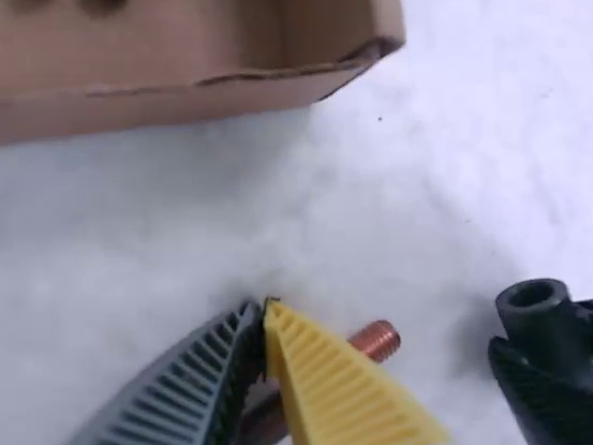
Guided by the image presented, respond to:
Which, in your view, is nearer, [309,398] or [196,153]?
[309,398]

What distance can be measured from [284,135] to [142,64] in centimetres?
4.9

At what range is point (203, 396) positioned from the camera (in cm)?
9.4

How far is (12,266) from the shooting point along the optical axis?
5.43 inches

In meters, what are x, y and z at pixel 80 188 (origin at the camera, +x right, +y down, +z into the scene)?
(-0.063, -0.010, 0.142)

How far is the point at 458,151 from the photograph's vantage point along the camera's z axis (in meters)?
0.173

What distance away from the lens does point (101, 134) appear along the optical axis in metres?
0.143

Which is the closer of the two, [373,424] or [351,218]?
[373,424]

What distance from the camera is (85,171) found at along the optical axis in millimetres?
142

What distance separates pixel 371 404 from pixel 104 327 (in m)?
0.088

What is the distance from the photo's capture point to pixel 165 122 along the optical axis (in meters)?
0.143

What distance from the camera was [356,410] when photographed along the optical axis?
0.092 m

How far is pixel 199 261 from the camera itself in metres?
0.150

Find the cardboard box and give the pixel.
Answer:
(164, 97)

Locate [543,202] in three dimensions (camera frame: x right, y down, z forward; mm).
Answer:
(92, -8, 182)

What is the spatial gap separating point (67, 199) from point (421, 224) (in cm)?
11.4

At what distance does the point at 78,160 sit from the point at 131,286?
40 millimetres
